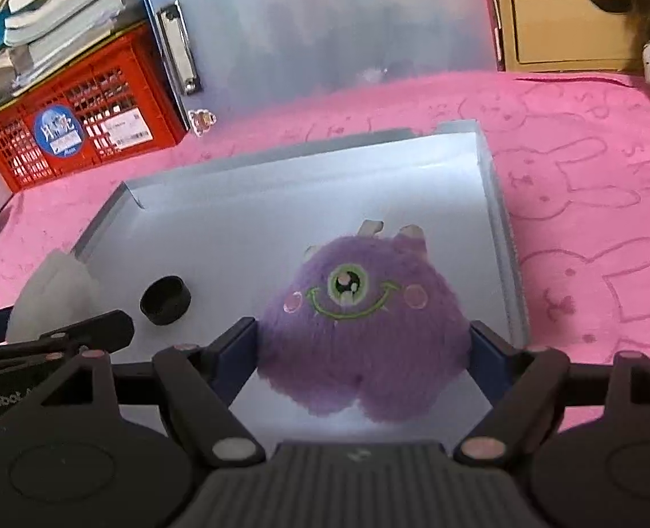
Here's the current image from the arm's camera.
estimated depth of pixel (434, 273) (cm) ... 13.2
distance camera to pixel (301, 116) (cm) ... 40.8
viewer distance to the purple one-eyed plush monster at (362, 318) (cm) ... 12.5
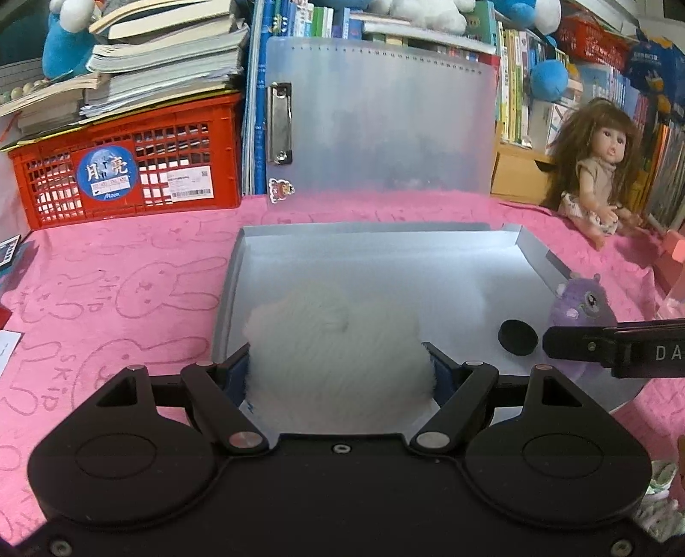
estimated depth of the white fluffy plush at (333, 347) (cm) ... 12.2
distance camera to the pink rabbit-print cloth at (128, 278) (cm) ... 25.5
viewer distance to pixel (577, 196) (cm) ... 40.3
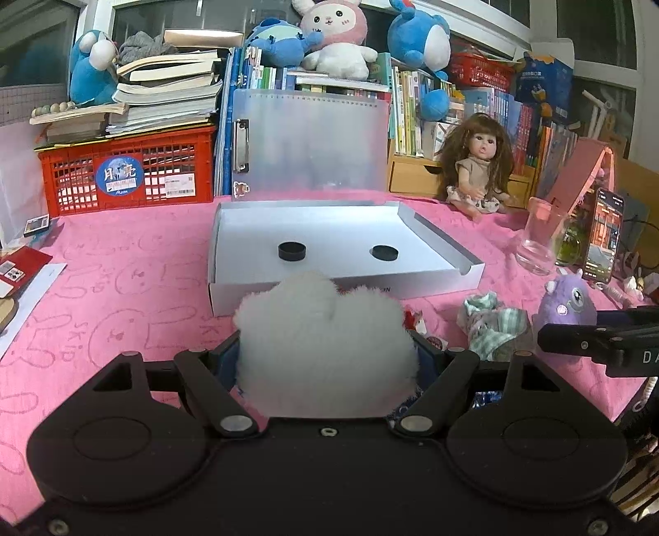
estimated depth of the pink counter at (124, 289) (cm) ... 27.6
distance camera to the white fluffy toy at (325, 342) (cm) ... 12.0
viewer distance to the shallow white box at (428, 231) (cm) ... 43.8
